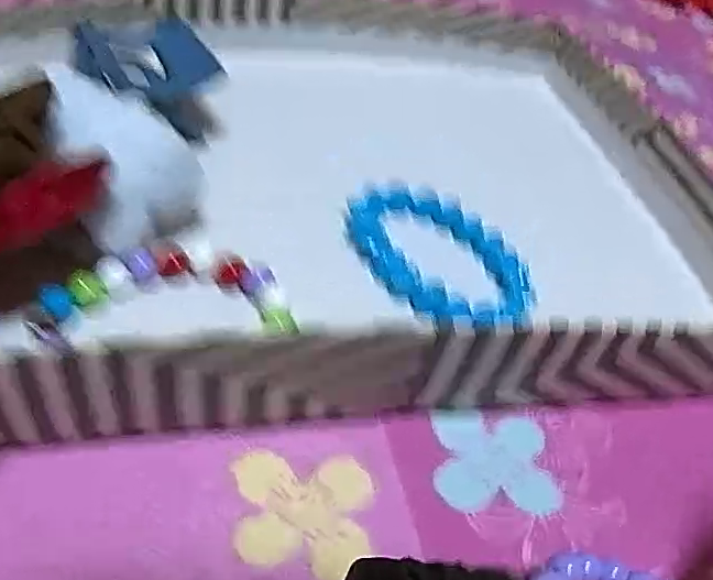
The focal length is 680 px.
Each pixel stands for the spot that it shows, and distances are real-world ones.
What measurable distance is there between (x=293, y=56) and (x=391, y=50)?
0.050 m

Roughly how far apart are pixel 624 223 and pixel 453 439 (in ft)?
0.479

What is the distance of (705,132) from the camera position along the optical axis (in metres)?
0.382

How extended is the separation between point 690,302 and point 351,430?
0.502ft

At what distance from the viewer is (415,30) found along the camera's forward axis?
331 millimetres

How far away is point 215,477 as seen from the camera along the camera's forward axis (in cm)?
15.6

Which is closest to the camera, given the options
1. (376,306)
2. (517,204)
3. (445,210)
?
(376,306)

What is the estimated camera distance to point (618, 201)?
283 millimetres

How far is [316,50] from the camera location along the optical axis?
1.068 ft

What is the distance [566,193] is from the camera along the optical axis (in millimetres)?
278

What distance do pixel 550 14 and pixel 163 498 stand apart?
46.8cm

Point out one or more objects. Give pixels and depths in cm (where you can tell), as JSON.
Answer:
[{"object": "multicolour bead bracelet", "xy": [174, 266]}, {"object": "blue bead bracelet", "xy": [438, 259]}, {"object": "striped tray", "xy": [394, 380], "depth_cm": 16.1}]

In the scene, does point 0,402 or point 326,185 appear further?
point 326,185

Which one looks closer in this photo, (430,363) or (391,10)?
(430,363)

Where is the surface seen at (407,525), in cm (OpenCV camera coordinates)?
(1.3, 5.6, 15.5)

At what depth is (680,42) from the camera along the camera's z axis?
1.748ft

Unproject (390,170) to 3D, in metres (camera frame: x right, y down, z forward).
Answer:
(0.013, -0.047, 0.262)

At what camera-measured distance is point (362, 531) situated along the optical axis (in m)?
0.152
